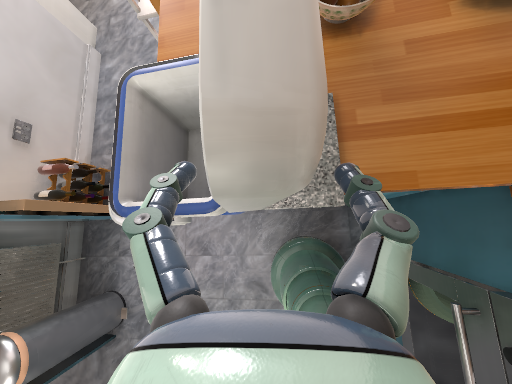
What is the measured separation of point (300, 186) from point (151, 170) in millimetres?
341

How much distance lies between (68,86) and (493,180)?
2608 mm

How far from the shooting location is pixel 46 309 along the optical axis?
1294mm

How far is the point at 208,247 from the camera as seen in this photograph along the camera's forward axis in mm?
1417

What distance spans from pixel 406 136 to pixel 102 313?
1936mm

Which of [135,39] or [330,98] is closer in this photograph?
[330,98]

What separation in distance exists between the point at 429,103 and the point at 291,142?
0.57 m

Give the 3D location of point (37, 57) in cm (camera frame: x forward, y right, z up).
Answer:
(140.6, -166.9, 102.7)

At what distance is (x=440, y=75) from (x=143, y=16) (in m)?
1.74

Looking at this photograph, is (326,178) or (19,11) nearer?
(326,178)

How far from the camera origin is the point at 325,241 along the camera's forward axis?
4.203 ft

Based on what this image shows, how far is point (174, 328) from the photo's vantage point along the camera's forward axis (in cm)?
3.2

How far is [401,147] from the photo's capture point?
0.43m

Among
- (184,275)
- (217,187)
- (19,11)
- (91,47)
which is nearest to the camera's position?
(184,275)

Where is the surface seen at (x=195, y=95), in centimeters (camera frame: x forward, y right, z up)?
(35.5, -11.7, 18.6)

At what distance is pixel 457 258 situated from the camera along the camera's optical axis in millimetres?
586

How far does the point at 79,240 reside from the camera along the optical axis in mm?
1593

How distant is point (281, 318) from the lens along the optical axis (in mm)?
33

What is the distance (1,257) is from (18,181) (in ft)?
1.64

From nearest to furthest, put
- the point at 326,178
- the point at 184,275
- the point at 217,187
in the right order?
the point at 184,275
the point at 217,187
the point at 326,178

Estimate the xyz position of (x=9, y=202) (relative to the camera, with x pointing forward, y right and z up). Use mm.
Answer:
(994, -1331, -57)

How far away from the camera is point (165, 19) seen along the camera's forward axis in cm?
60.7
